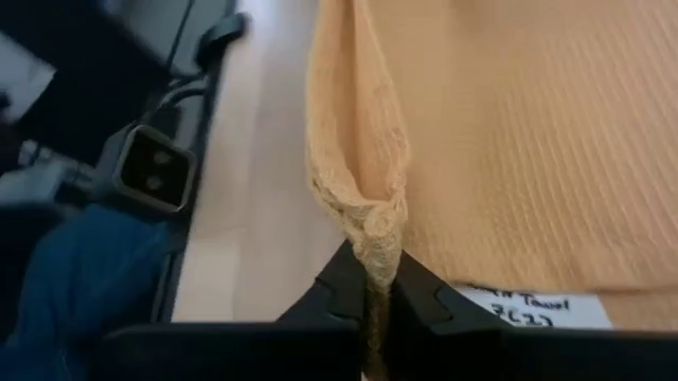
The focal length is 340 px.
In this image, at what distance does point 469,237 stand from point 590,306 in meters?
0.04

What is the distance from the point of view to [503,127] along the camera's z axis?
0.14 metres

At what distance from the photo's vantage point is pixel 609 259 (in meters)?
0.11

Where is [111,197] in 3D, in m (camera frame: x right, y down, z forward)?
(-0.125, 0.002, 0.186)

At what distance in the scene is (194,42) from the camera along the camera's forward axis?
321mm

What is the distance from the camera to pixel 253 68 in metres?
0.26

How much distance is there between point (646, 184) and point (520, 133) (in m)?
0.04

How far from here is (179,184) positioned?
8.32 inches

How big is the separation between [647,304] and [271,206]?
0.16 meters

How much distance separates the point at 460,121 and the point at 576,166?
46 mm

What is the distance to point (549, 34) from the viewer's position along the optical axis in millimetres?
152

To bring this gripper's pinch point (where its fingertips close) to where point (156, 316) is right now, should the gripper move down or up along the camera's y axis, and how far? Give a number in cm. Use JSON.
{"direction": "down", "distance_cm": 5.3}

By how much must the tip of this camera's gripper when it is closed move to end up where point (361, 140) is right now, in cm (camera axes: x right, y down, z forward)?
(-0.3, -3.9, 2.2)

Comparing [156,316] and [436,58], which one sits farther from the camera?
[156,316]

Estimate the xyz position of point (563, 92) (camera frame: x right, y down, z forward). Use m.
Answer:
(0.090, -0.041, 0.138)

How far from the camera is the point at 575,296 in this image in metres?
0.11

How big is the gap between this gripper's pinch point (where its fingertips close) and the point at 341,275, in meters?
0.03

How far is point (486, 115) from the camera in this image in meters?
0.14

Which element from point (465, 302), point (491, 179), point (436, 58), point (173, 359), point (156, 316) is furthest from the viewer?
point (156, 316)

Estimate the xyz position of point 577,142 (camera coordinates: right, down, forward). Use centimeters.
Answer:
(8.9, -1.9, 12.8)

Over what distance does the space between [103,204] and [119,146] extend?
0.03 meters

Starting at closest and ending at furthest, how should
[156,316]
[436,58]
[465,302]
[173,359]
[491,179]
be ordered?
[173,359] → [465,302] → [491,179] → [436,58] → [156,316]

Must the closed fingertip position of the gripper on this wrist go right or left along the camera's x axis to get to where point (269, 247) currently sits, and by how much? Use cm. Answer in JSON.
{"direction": "left", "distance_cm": 4.8}

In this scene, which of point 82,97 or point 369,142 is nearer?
point 369,142

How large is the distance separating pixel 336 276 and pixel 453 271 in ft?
0.19

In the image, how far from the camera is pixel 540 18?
15.6 cm
